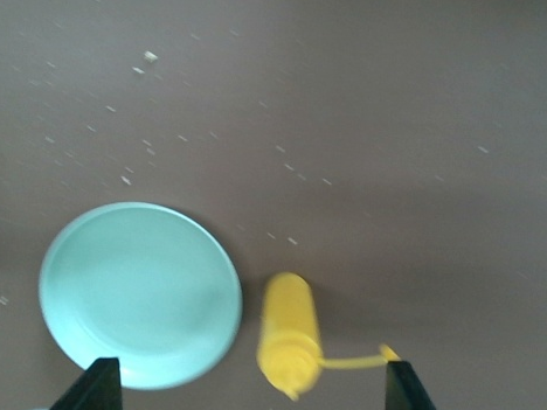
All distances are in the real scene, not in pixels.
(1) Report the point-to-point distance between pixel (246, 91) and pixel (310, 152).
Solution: Somewhere around 8.6 centimeters.
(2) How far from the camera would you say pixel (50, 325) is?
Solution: Its depth is about 46.1 centimeters.
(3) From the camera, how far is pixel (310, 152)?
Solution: Looks like 45.3 centimeters.
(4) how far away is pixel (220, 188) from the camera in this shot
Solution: It's about 46.0 centimeters away.
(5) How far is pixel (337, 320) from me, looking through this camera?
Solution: About 49.0 centimeters.
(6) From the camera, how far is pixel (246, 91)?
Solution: About 44.1 centimeters.
